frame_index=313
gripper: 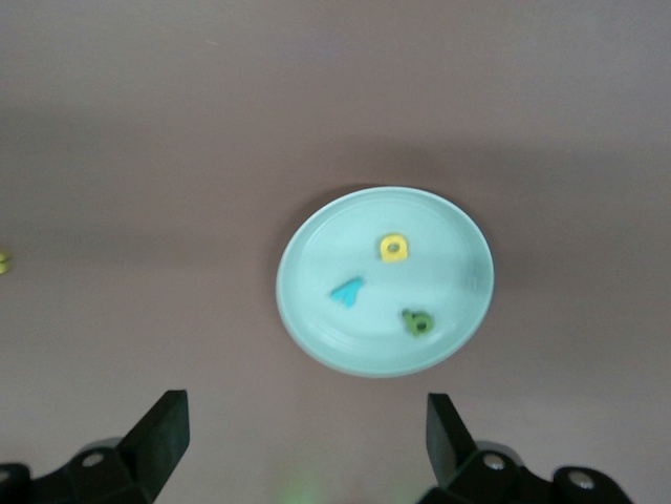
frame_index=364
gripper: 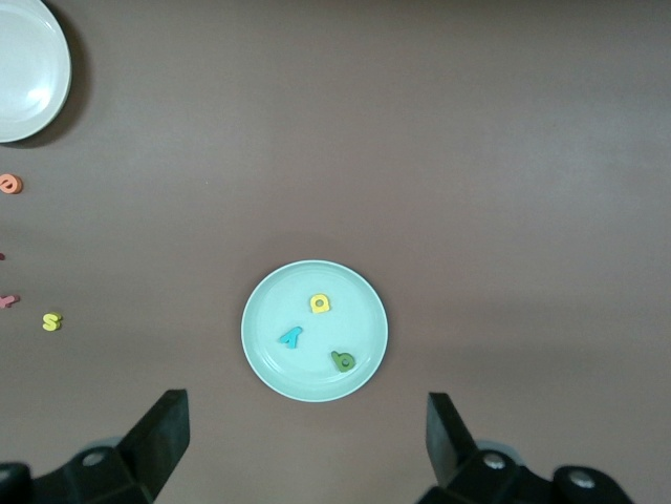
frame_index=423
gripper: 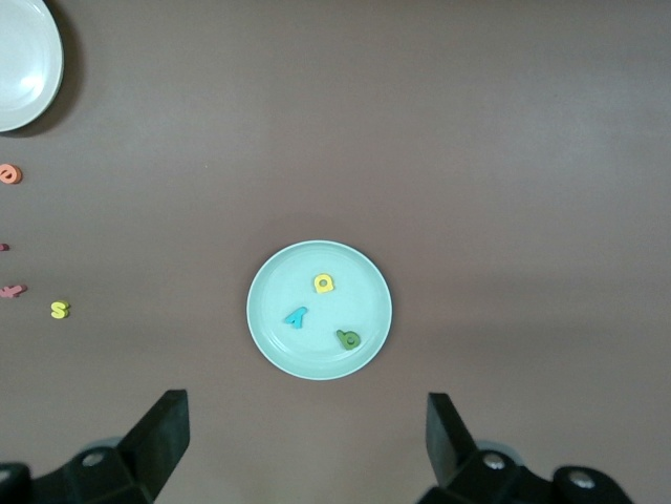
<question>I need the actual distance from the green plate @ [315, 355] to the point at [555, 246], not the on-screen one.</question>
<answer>0.370 meters.</answer>
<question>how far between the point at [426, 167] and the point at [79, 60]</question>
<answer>0.477 meters.</answer>
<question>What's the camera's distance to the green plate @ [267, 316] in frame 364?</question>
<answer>0.564 meters.</answer>
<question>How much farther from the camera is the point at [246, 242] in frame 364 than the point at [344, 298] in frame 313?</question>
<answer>0.163 meters.</answer>
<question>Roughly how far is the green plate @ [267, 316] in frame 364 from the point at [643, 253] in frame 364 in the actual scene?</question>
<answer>0.527 meters.</answer>
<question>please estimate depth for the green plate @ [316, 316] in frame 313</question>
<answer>0.405 meters.</answer>
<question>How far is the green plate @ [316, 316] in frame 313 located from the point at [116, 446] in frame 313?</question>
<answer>0.295 meters.</answer>
